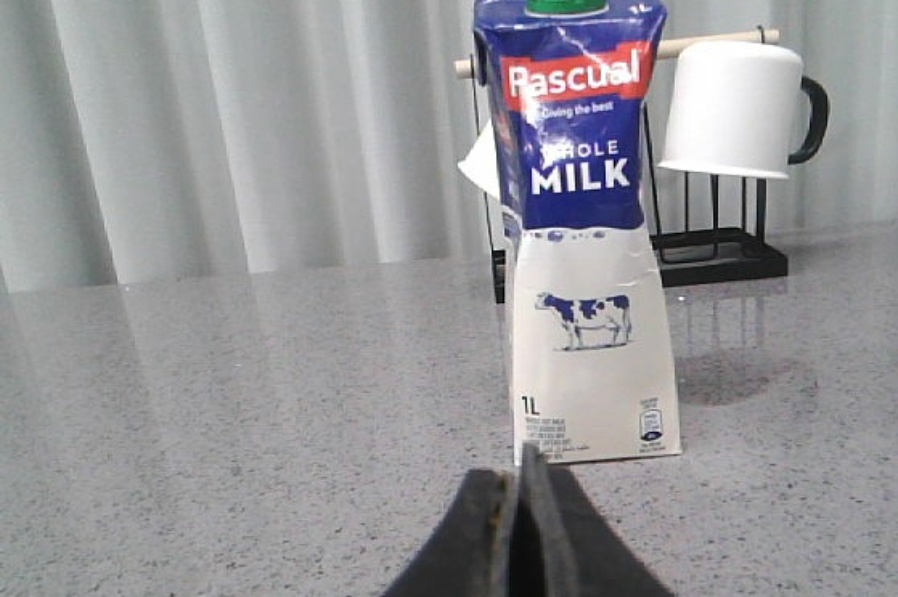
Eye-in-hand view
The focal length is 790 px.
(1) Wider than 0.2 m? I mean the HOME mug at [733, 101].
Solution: No
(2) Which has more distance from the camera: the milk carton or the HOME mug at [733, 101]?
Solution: The HOME mug
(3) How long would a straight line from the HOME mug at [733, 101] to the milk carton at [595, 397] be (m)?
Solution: Approximately 0.299 m
